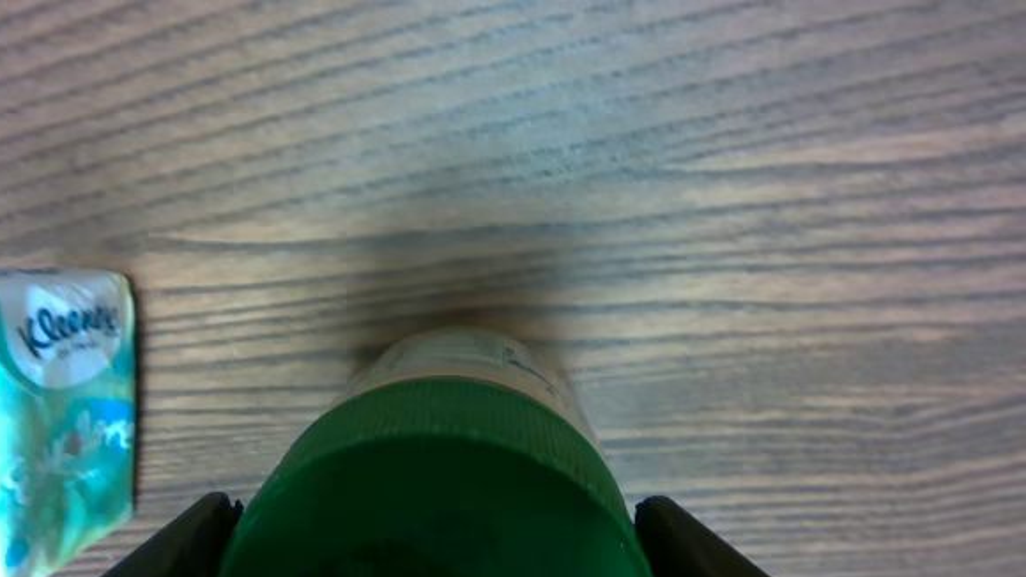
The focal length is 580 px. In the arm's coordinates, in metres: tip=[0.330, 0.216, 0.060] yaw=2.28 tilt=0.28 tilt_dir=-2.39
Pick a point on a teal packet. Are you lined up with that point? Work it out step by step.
Teal packet: pixel (13, 338)
Spot straight below the gripper: (453, 526)
Error right in the picture ≈ -0.094 m
Error up in the picture ≈ 0.025 m
Picture right, in the arm's axes = (cos(yaw), sin(yaw)) = (cos(2.28), sin(2.28)) = (-0.651, 0.759)
Picture up, in the arm's axes = (-sin(yaw), cos(yaw)) = (-0.759, -0.651)
Move = error right × picture right + error up × picture up = -0.094 × (-0.651, 0.759) + 0.025 × (-0.759, -0.651) = (0.042, -0.088) m
Goal = tip + move = (0.330, 0.216) + (0.042, -0.088) = (0.372, 0.128) m
Length of the move = √(0.042² + (-0.088)²) = 0.098 m
Lined up (within 0.02 m)? 0.098 ≥ 0.02, so no
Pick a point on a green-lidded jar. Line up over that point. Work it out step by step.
Green-lidded jar: pixel (434, 524)
Spot straight below the gripper: (453, 526)
Error right in the picture ≈ -0.002 m
Error up in the picture ≈ 0.013 m
Picture right, in the arm's axes = (cos(yaw), sin(yaw)) = (cos(2.28), sin(2.28)) = (-0.651, 0.759)
Picture up, in the arm's axes = (-sin(yaw), cos(yaw)) = (-0.759, -0.651)
Move = error right × picture right + error up × picture up = -0.002 × (-0.651, 0.759) + 0.013 × (-0.759, -0.651) = (-0.009, -0.010) m
Goal = tip + move = (0.330, 0.216) + (-0.009, -0.010) = (0.321, 0.206) m
Length of the move = √((-0.009)² + (-0.010)²) = 0.013 m
Already lined up (within 0.02 m)? 0.013 < 0.02, so yes
